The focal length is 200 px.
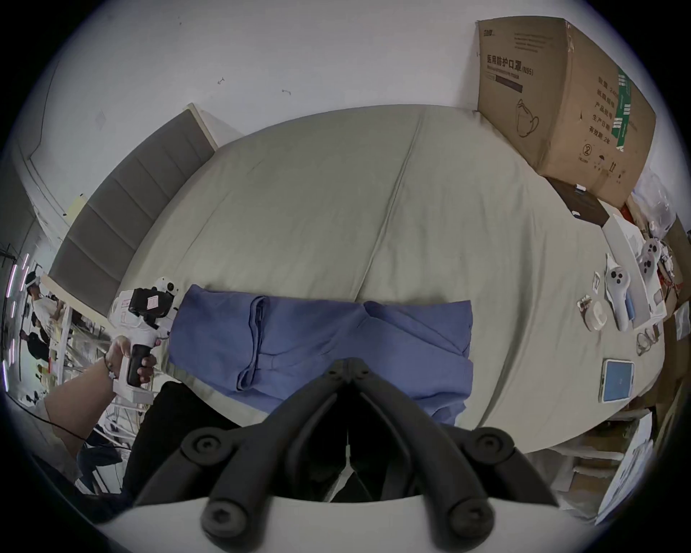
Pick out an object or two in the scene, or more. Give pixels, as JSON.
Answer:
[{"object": "grey headboard", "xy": [122, 208]}, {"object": "phone", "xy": [617, 379]}, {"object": "shirt", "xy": [318, 330]}]

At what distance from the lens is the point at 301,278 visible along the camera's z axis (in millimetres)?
310

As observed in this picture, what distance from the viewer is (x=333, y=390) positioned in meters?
0.07

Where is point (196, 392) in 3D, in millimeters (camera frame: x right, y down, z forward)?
(-253, 196, 250)

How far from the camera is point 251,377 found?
235 mm

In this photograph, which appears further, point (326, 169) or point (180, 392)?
point (326, 169)

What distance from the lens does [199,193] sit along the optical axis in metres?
0.62

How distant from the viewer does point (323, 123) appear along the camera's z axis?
688 millimetres

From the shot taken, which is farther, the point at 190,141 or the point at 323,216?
the point at 190,141

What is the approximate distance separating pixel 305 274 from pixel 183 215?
60.9cm

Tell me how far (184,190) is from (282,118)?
624mm

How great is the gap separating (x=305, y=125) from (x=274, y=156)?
28.8cm

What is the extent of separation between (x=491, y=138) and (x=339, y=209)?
59.1 centimetres

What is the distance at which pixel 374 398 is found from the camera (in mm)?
69

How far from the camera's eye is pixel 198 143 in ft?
2.71

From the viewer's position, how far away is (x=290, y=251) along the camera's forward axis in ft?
1.12

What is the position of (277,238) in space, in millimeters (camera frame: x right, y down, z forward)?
(-128, -73, 368)

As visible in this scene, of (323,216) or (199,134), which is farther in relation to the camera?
(199,134)
